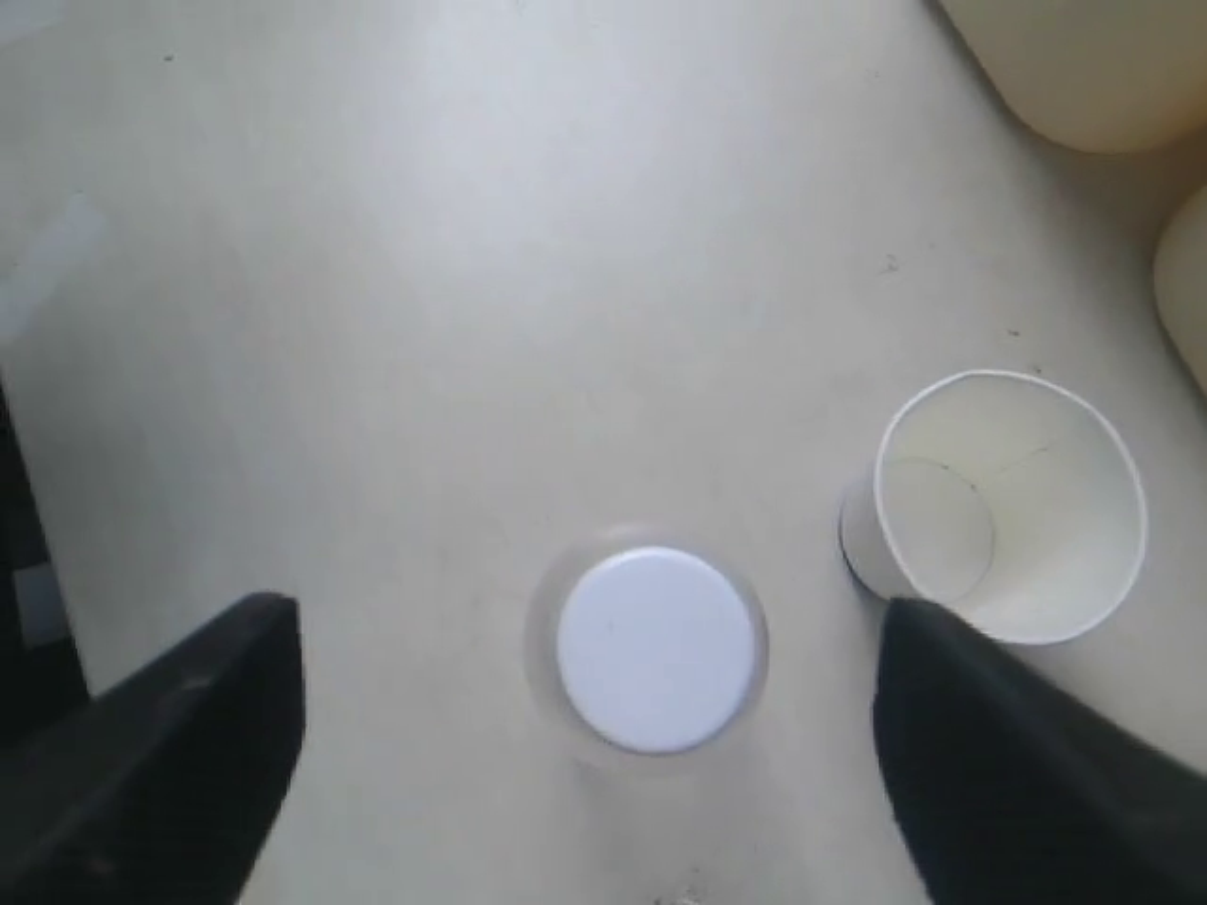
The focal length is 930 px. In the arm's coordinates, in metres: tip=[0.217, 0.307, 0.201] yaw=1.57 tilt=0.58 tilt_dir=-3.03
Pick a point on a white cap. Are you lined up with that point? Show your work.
White cap: at (655, 647)
Where the gripper would land: (614, 648)
Offset right in the image ≈ 0.007 m
Offset up in the image ≈ 0.000 m
Image right, in the arm's axes = (cos(yaw), sin(yaw)) = (cos(1.57), sin(1.57)) = (0.001, 1.000)
Image up, in the arm's axes = (-sin(yaw), cos(yaw)) = (-1.000, 0.001)
Move = offset right · image right + offset up · image up = 0.007 · (0.001, 1.000) + 0.000 · (-1.000, 0.001) = (0.000, 0.007) m
Target = tip + move = (0.217, 0.307) + (0.000, 0.007) = (0.217, 0.314) m
Length of the move = √(0.000² + 0.007²) = 0.007 m
Lined up (within 0.02 m)? 0.007 < 0.02, so yes
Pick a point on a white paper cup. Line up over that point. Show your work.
White paper cup: at (1011, 508)
Where the gripper would land: (614, 648)
Offset right in the image ≈ 0.129 m
Offset up in the image ≈ 0.045 m
Image right, in the arm's axes = (cos(yaw), sin(yaw)) = (cos(1.57), sin(1.57)) = (0.001, 1.000)
Image up, in the arm's axes = (-sin(yaw), cos(yaw)) = (-1.000, 0.001)
Move = offset right · image right + offset up · image up = 0.129 · (0.001, 1.000) + 0.045 · (-1.000, 0.001) = (-0.045, 0.129) m
Target = tip + move = (0.217, 0.307) + (-0.045, 0.129) = (0.172, 0.436) m
Length of the move = √((-0.045)² + 0.129²) = 0.137 m
Lined up before the move (within 0.02 m)? 0.137 ≥ 0.02, so no
